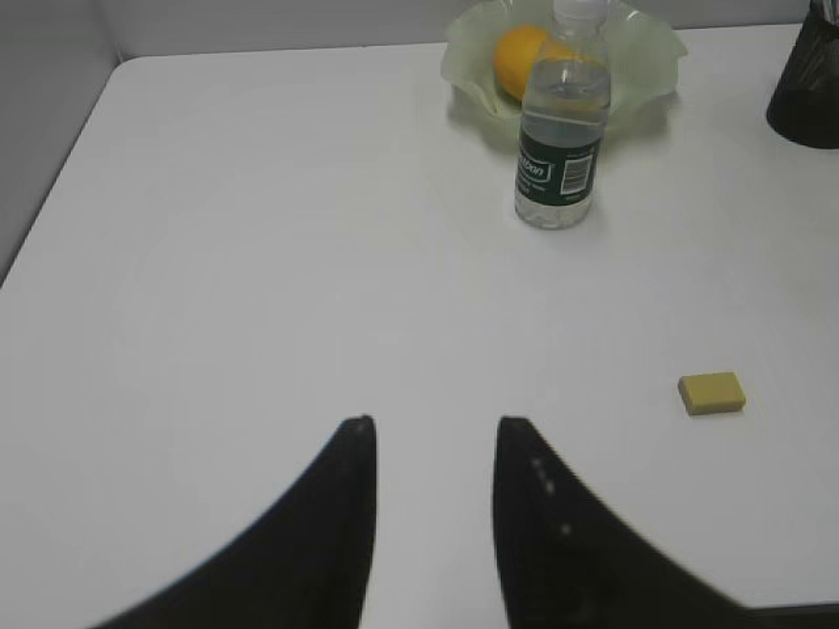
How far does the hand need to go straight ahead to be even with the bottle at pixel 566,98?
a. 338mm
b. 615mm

a. 338mm

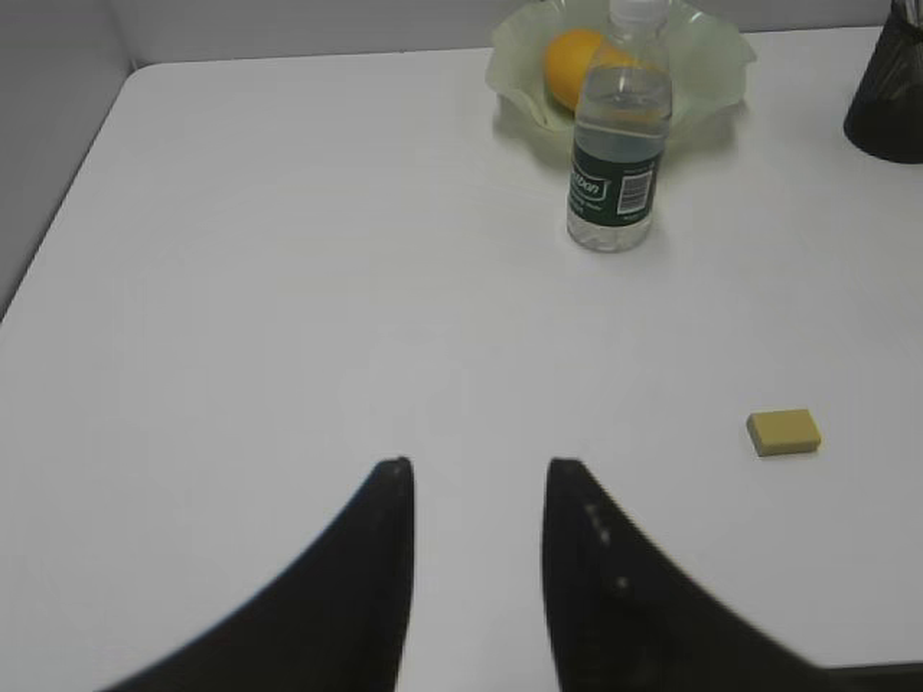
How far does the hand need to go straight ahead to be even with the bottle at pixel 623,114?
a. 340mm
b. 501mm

a. 340mm

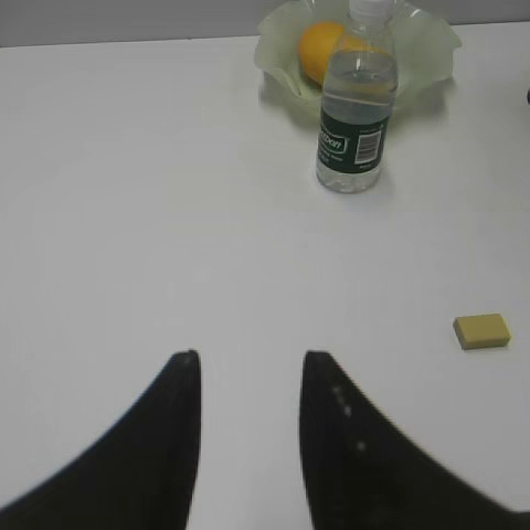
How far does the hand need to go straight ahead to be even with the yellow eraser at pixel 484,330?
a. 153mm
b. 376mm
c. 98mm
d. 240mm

d. 240mm

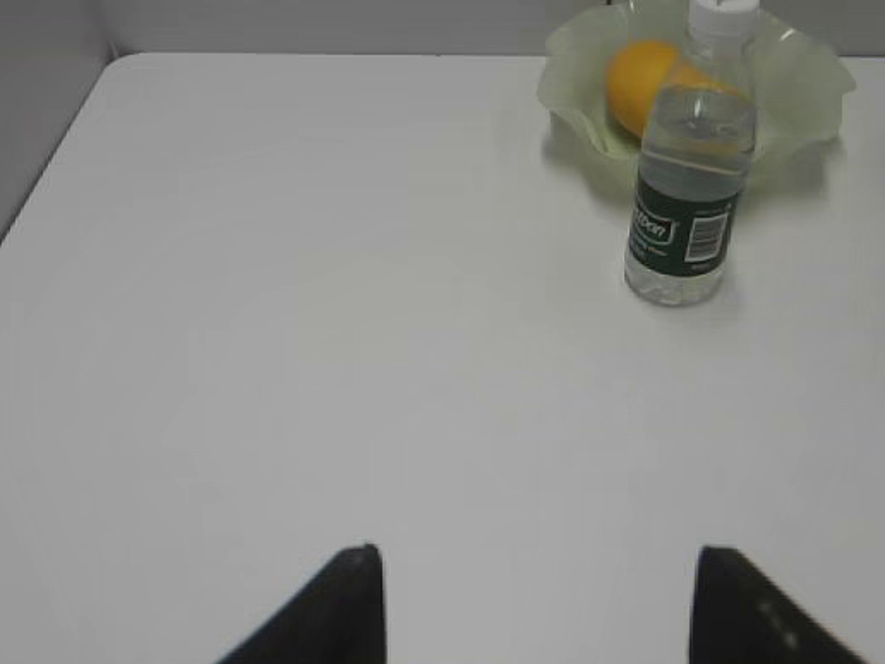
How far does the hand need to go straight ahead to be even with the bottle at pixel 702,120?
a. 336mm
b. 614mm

a. 336mm

